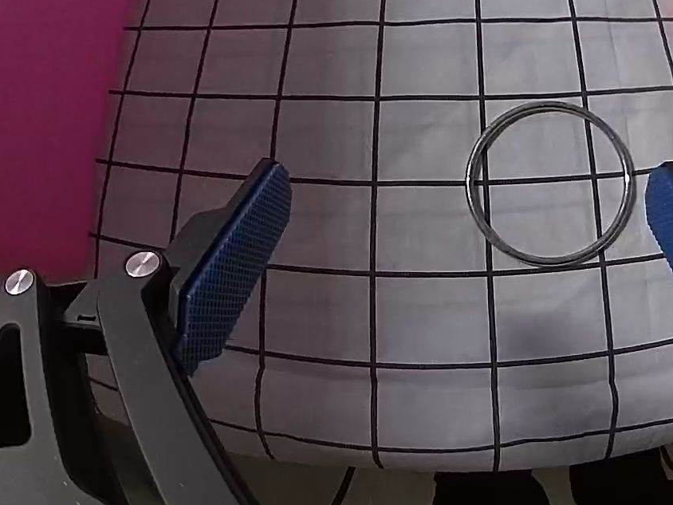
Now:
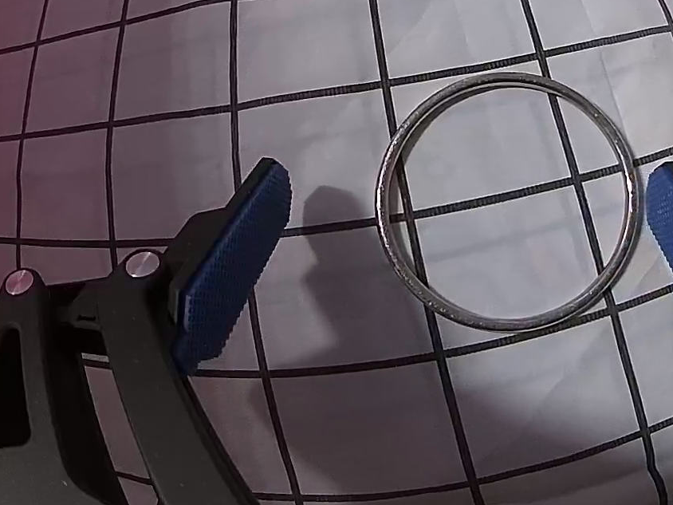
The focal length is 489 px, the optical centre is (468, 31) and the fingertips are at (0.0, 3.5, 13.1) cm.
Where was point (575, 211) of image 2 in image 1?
[589, 196]
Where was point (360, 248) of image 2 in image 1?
[451, 198]
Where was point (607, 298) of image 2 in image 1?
[600, 255]
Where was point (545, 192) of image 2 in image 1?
[572, 181]
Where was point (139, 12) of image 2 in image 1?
[303, 21]
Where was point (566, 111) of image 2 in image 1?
[594, 132]
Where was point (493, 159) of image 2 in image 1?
[543, 156]
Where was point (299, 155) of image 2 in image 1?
[419, 134]
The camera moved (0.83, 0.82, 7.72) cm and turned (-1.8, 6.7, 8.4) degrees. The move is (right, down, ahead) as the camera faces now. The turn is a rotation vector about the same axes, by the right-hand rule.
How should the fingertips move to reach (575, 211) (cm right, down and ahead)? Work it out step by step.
In image 1: (589, 196)
Lens distortion: noticeable, but triangulation still works here
With the camera's turn undone = (589, 196) rotated by (1.8, -6.7, -8.4) degrees = (550, 161)
Parallax in y = 161 - 211 = -50 px
Pixels from centre = 161 - 31 = 130 px
Depth = (focal length · move down - pixels from centre · move ahead) / parallax = (489 · 0.82 - 130 · 7.72) / (-50) = (400.98 - 1003.6) / (-50) = -602.62 / (-50) = 12.1 cm
Right of the camera ≈ 2.8 cm
Down from the camera ≈ 4.7 cm
Offset = (right, down, depth) - fingertips = (2.8, 4.7, 12.1) - (0.0, 3.5, 13.1) = (2.8, 1.2, -1.0) cm
Between the fingers? maybe
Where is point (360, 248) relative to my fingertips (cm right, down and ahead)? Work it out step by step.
In image 1: (451, 198)
Lens distortion: too large to triangulate
Depth by eye ≈ 11.6 cm
Right of the camera ≈ -2.8 cm
Down from the camera ≈ 5.6 cm
Offset = (right, down, depth) - fingertips = (-2.8, 5.6, 11.6) - (0.0, 3.5, 13.1) = (-2.8, 2.1, -1.5) cm
Between the fingers? maybe
